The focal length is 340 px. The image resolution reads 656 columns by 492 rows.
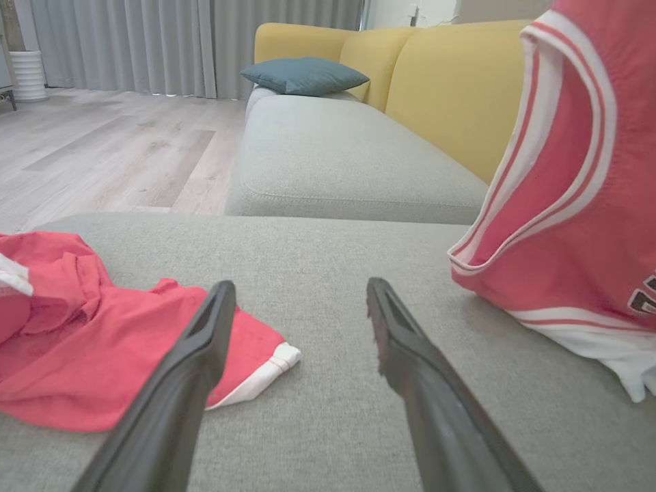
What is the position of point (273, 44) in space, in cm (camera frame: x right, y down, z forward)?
(-41.0, -152.2, 252.9)

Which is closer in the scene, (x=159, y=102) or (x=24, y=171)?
(x=24, y=171)

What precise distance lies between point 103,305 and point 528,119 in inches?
11.86

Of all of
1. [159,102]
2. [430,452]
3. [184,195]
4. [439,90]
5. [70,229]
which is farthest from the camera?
[159,102]

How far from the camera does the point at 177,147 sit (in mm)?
1814

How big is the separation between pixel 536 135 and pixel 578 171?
3.3 centimetres

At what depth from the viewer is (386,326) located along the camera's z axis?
8.5cm

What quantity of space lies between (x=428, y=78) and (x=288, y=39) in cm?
176.9

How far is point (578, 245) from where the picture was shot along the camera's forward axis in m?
0.240

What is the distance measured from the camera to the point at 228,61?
3272 mm

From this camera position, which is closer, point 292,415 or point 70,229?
point 292,415

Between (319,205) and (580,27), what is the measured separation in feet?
1.451

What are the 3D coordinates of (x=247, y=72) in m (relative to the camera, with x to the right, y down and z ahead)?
(-0.421, -0.901, 1.733)

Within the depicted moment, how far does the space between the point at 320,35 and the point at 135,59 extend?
1.895 meters

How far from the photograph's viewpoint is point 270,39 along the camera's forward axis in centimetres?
252.5

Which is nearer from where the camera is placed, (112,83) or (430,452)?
(430,452)

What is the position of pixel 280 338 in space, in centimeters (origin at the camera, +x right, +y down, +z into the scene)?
(-3.4, 6.7, 23.5)

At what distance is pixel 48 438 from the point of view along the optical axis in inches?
6.33

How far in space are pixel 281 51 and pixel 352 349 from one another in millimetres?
2796

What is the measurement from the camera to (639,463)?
0.196 meters

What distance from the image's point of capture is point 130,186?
1318 millimetres

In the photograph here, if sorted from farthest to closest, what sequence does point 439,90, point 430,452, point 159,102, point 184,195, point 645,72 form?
point 159,102
point 184,195
point 439,90
point 645,72
point 430,452

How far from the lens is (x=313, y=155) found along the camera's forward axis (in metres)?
0.707
